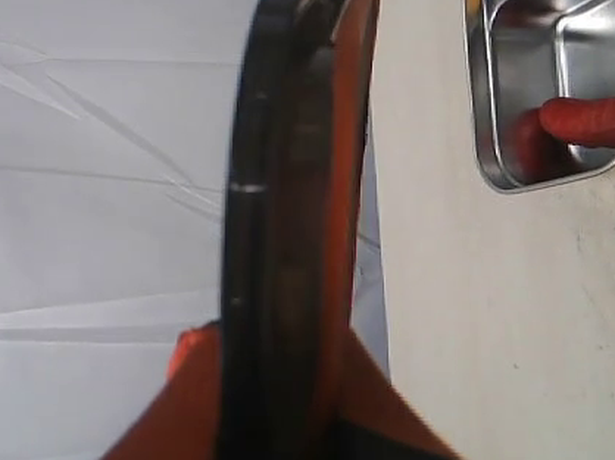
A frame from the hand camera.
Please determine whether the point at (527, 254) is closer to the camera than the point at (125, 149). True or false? true
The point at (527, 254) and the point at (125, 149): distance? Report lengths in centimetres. ~44.6 centimetres
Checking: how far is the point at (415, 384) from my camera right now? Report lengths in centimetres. ~71.4 centimetres
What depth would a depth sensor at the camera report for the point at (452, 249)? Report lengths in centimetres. ~63.7 centimetres
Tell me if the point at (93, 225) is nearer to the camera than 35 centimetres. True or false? false
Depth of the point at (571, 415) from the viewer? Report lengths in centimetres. ~49.2 centimetres
